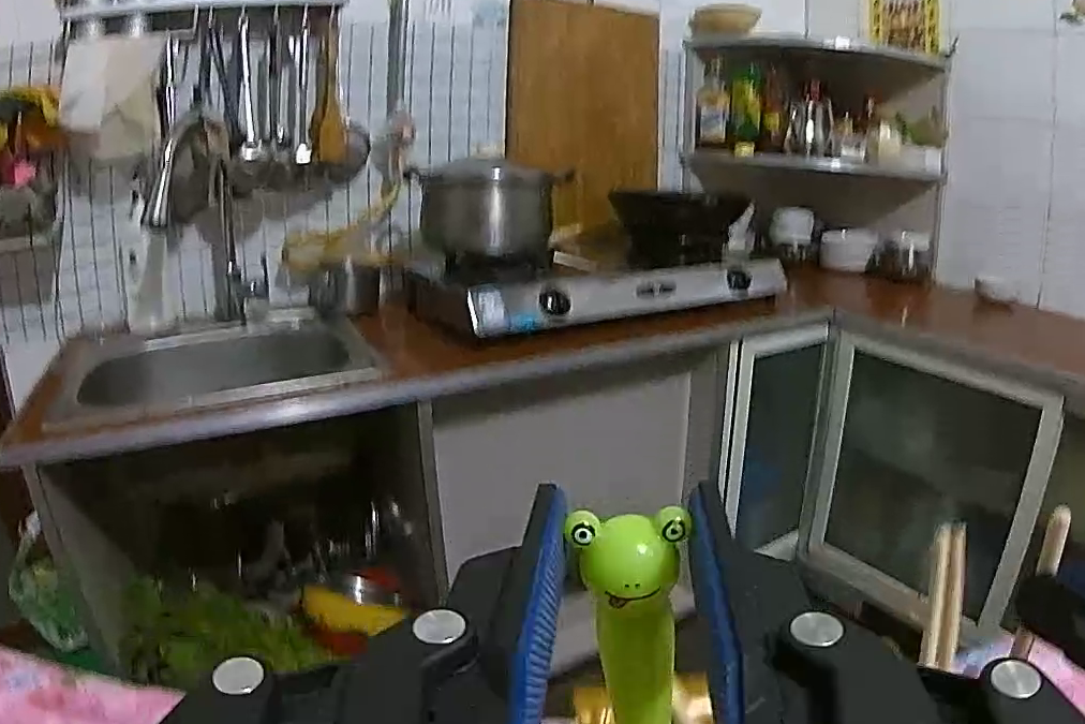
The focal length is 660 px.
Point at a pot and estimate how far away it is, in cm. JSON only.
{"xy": [485, 207], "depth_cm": 110.5}
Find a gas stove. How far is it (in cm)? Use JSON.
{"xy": [515, 299], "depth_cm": 101.8}
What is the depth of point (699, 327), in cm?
117.0
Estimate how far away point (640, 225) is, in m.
1.37
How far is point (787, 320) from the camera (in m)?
1.29
